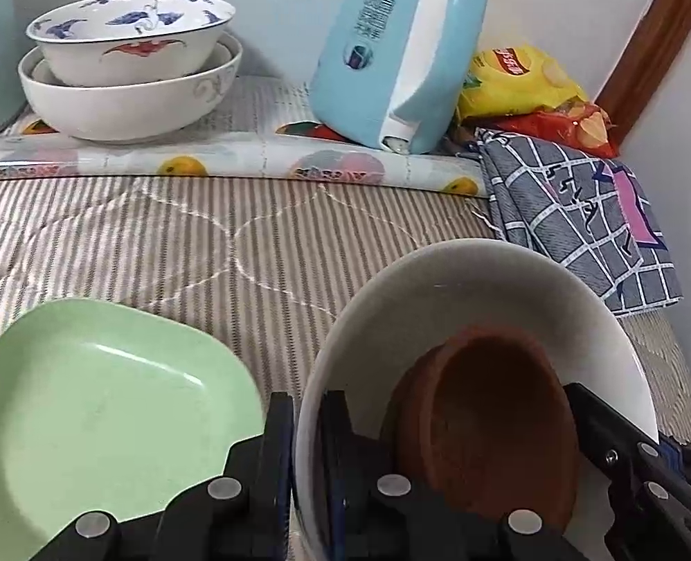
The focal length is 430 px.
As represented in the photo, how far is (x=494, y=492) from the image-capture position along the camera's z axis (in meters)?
0.116

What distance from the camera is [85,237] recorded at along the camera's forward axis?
0.827 feet

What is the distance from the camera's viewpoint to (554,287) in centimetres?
13.1

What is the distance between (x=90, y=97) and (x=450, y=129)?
0.361 m

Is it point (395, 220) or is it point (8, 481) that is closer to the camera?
point (8, 481)

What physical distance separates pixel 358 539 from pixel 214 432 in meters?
0.144

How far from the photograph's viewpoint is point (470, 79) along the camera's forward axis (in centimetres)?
42.2

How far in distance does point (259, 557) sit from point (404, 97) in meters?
0.339

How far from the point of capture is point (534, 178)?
33.9 cm

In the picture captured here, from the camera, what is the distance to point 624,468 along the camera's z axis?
9.9cm

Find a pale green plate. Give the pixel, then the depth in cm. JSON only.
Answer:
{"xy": [90, 424], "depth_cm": 17.5}

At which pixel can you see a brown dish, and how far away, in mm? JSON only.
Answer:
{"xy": [491, 424], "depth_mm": 128}

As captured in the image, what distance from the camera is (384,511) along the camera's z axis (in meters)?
0.073

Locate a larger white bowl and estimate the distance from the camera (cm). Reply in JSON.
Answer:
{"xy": [131, 106], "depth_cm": 24.9}

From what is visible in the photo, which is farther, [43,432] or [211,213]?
[211,213]

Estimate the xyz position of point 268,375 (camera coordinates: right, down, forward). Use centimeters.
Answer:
(-4.4, 5.4, 23.6)

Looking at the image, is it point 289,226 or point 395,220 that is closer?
point 289,226

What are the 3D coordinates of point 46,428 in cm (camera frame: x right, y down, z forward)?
(-14.8, 7.3, 16.4)

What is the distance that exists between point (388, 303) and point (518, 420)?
0.063m

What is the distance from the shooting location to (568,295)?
131 mm
